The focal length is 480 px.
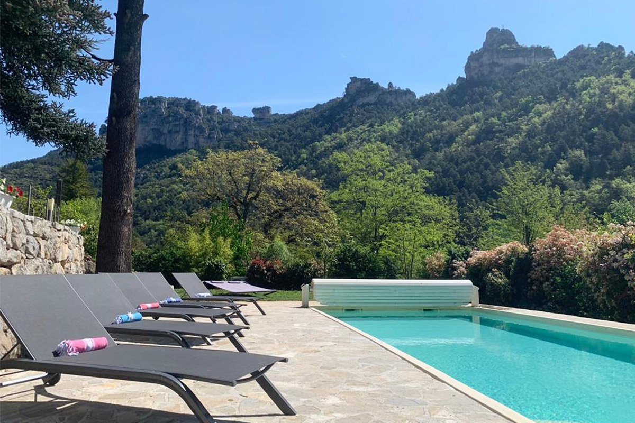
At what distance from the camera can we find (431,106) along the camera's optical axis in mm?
49469

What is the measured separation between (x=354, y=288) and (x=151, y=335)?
8374mm

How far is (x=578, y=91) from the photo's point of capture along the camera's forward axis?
41438mm

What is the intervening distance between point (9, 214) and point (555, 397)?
573cm

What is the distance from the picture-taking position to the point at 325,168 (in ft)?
109

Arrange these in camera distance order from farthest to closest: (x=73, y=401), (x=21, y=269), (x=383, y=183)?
(x=383, y=183)
(x=21, y=269)
(x=73, y=401)

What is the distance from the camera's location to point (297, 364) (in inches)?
190

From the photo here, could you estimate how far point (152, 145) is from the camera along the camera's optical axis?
49.8 metres

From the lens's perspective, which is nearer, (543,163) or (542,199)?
(542,199)

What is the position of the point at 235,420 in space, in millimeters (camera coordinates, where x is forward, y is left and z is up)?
(3025, 520, -1330)

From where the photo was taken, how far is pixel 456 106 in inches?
1911

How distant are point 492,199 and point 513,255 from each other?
18157 mm

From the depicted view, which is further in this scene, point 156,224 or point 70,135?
point 156,224

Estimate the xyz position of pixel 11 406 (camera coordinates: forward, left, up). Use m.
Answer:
(3.19, 2.05, -1.31)

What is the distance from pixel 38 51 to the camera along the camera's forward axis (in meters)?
6.20

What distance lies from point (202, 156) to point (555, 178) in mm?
23743

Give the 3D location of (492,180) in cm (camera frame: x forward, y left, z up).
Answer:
(3203, -1180, 208)

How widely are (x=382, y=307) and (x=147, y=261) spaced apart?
10.2 meters

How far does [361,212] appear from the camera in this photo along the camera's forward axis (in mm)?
23547

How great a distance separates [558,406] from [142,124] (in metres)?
54.1

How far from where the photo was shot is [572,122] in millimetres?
35438

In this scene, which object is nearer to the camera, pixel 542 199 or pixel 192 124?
pixel 542 199

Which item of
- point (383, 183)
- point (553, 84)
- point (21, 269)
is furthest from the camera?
point (553, 84)
